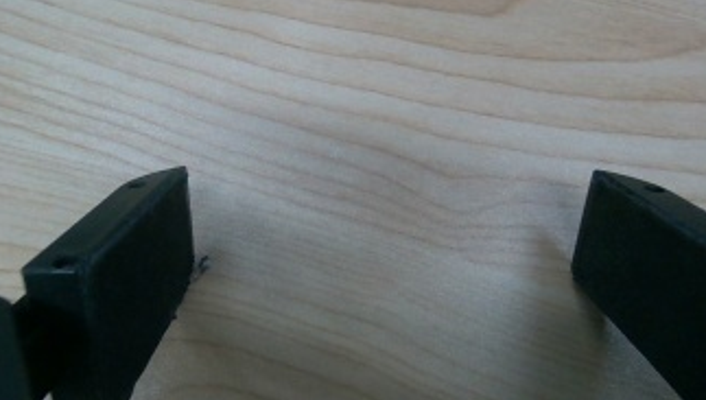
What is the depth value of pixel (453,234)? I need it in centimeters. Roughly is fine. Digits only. 10
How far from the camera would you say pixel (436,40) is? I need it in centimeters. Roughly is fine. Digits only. 13
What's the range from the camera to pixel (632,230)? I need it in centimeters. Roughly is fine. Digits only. 8
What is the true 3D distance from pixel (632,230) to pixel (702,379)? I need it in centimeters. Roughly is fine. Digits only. 2
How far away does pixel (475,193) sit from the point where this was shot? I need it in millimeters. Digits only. 109
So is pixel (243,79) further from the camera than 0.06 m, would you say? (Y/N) Y.
